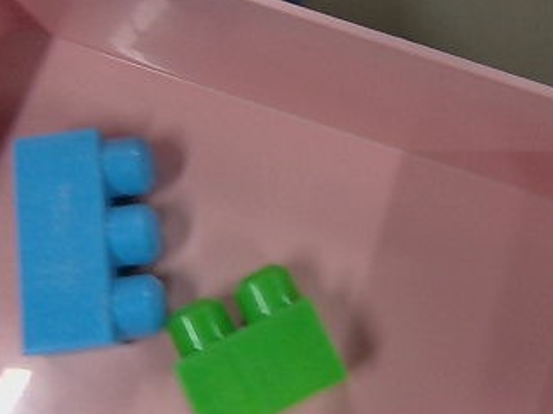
**Question:** Compute the depth of the point at (334, 155) in camera coordinates. Give it in m. Leave out the unit.
**Answer:** 0.381

**Question:** Compute the depth of the point at (186, 31) in camera coordinates. Give it in m. Leave out the unit.
**Answer:** 0.336

**Question:** Compute the depth of the point at (335, 165) in camera coordinates. Give it in m. Leave out the unit.
**Answer:** 0.380

**Question:** Compute the depth of the point at (534, 234) in camera coordinates. Give it in m. Leave out the unit.
**Answer:** 0.371

**Question:** Compute the depth of the point at (313, 320) in camera coordinates. Give it in m. Leave out the unit.
**Answer:** 0.336

**Question:** Compute the depth of the point at (115, 12) in camera coordinates. Give it in m. Leave out the unit.
**Answer:** 0.343

